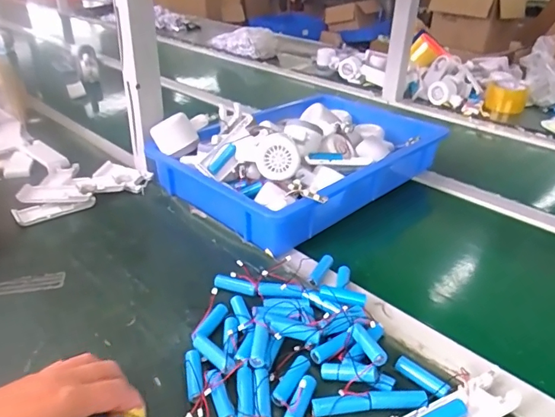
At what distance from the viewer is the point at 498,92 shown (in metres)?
1.104

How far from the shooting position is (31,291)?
51.4 centimetres

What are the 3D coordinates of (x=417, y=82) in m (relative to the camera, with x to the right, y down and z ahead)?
(0.358, -0.320, 1.167)

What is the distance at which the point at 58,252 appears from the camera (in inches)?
22.44

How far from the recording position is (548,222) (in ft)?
2.213

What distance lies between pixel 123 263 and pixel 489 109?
3.108 feet

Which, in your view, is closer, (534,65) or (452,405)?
(452,405)

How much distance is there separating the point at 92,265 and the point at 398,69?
0.858 m

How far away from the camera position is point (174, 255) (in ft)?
1.865

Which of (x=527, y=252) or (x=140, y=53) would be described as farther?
(x=527, y=252)

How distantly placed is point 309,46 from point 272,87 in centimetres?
22.7

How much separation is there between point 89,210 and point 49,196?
0.062 meters

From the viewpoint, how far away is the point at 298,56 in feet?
5.005

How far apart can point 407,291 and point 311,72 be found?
0.769 metres

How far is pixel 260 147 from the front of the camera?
1.983 ft

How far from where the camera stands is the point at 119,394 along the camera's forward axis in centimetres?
35.3

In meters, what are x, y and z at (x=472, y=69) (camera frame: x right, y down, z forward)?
(0.519, -0.368, 1.215)

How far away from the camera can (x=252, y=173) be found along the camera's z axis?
629 millimetres

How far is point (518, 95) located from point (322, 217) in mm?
759

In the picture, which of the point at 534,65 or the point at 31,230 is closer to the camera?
the point at 31,230

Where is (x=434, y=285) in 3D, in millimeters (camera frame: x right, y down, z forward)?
(303, 148, 882)

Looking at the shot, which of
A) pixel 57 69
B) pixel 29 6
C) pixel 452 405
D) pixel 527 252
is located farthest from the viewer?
pixel 29 6

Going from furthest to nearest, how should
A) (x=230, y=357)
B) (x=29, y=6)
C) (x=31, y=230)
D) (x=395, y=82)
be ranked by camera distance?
1. (x=29, y=6)
2. (x=395, y=82)
3. (x=31, y=230)
4. (x=230, y=357)
